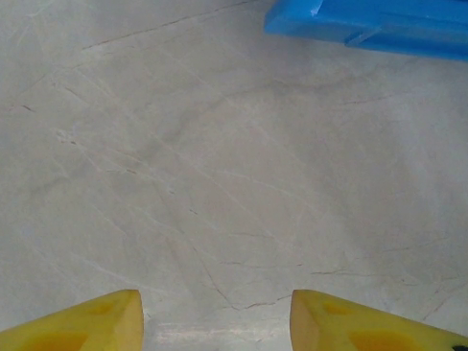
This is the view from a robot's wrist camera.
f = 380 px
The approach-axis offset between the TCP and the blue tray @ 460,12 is 98 mm.
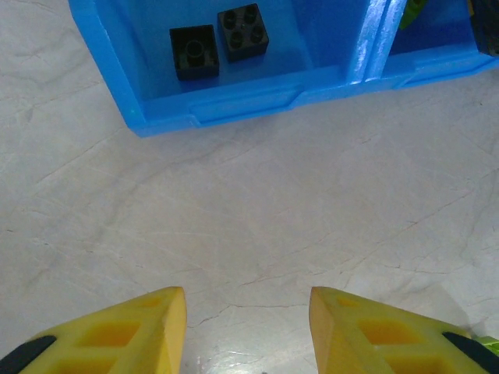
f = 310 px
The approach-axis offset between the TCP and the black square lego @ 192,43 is 177 mm.
